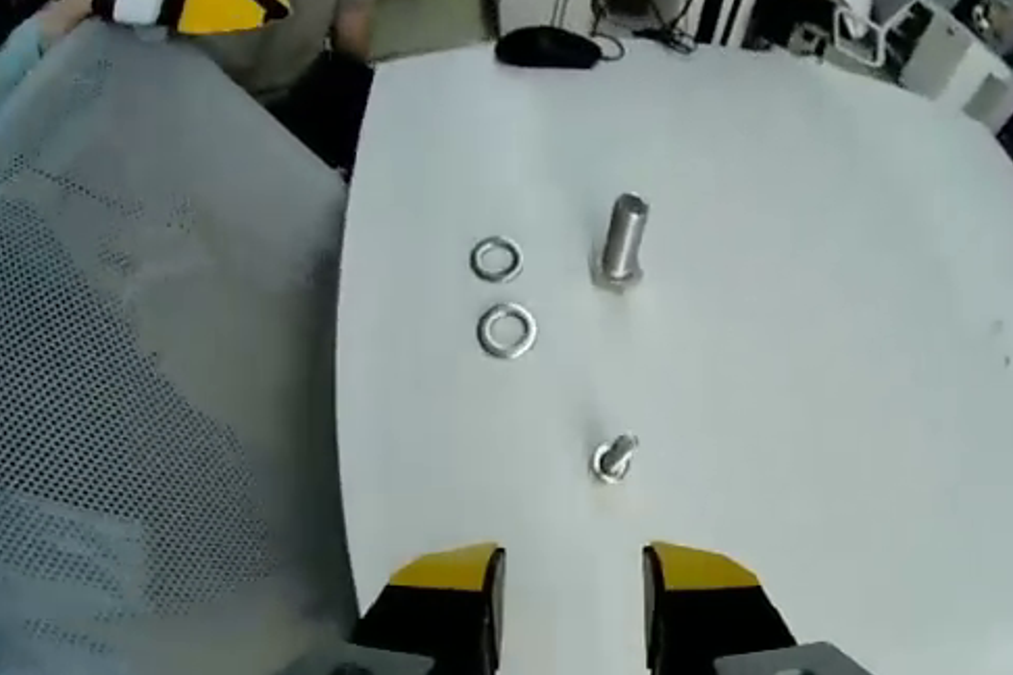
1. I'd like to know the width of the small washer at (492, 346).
1.4 inches
